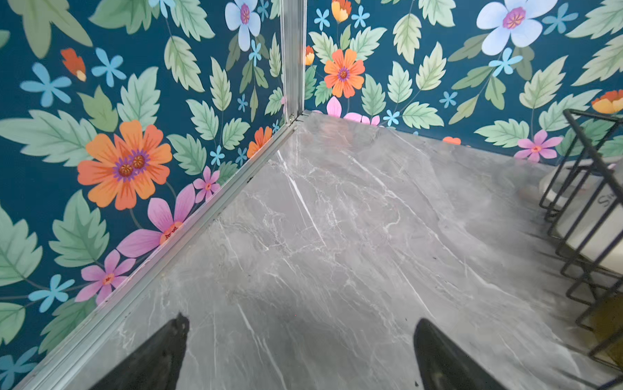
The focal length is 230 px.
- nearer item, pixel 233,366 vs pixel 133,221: pixel 233,366
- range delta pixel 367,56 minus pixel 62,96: 0.267 m
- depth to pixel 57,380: 0.179 m
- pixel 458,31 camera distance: 0.393 m
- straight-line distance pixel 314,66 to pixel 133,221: 0.439 m
